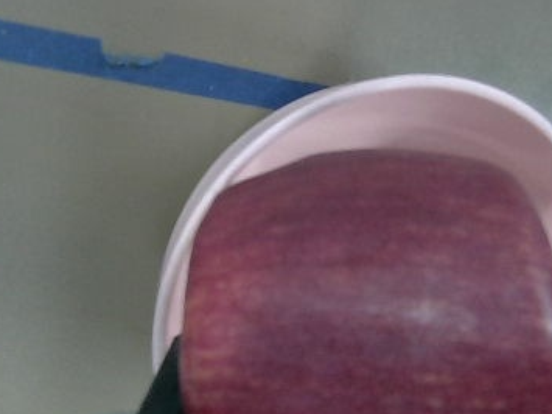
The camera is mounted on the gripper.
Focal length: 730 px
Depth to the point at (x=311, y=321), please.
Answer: 12.0cm
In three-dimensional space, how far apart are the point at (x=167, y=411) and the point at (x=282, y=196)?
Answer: 4.3cm
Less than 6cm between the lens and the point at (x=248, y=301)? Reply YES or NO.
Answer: NO
